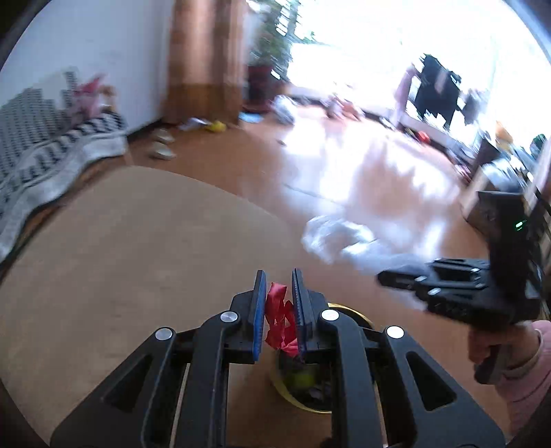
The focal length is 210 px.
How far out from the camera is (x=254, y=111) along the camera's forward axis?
202.7 cm

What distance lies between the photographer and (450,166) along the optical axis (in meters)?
2.048

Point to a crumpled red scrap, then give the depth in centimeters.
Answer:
(280, 322), 10.2 centimeters

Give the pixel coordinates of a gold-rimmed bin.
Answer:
(300, 400)

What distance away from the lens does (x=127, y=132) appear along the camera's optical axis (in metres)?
1.455

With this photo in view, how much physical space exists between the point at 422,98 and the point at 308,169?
2.225 m

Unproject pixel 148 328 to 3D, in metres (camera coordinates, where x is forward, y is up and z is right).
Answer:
(0.186, -0.119, -0.145)

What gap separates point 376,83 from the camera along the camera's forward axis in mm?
2132

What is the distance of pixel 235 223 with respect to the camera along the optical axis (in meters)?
0.317

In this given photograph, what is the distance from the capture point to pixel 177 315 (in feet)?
0.674

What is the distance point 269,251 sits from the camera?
286 mm

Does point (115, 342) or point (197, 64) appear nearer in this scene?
point (115, 342)

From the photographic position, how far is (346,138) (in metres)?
1.902

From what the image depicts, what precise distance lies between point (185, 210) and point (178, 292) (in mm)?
149

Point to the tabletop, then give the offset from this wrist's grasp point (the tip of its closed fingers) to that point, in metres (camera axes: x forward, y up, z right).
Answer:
[121,241], offset (0.134, 0.006, -0.242)

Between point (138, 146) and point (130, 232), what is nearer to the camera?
point (130, 232)

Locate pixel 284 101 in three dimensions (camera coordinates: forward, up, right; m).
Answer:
(2.027, 1.328, 0.096)

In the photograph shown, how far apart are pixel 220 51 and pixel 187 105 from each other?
0.640 meters

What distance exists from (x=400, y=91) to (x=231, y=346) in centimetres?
312.7

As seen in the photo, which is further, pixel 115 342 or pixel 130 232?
pixel 130 232
